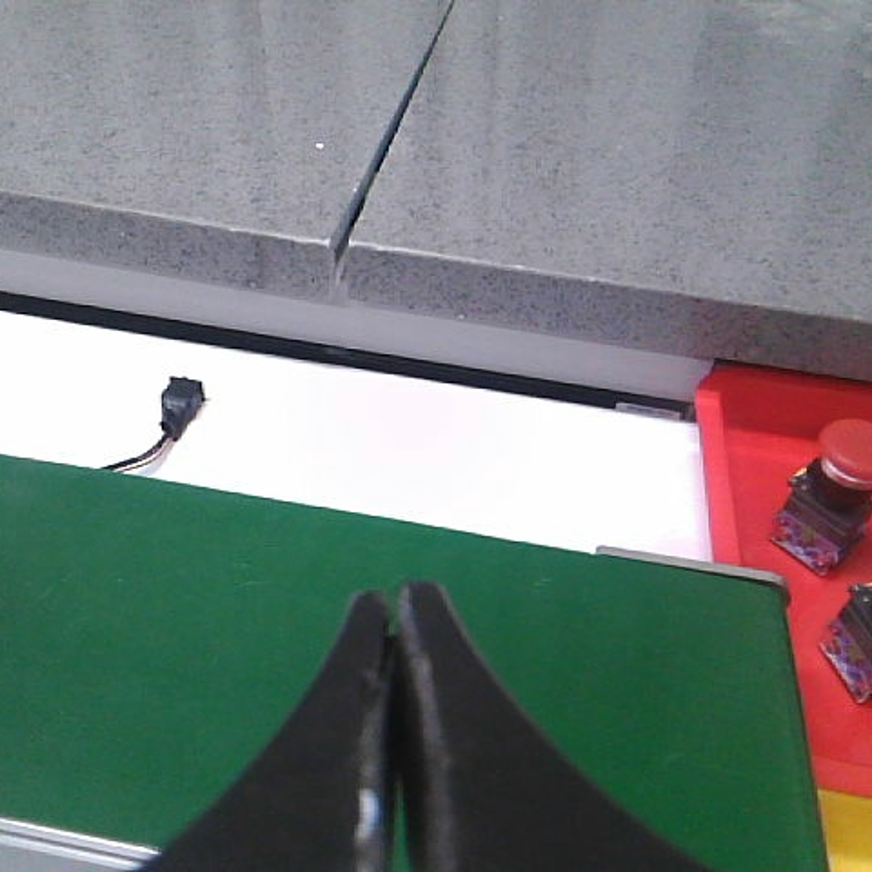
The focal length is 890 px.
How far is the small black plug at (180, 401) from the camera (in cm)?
53.7
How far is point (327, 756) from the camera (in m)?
0.07
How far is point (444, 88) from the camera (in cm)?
64.5
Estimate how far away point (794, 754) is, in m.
0.32
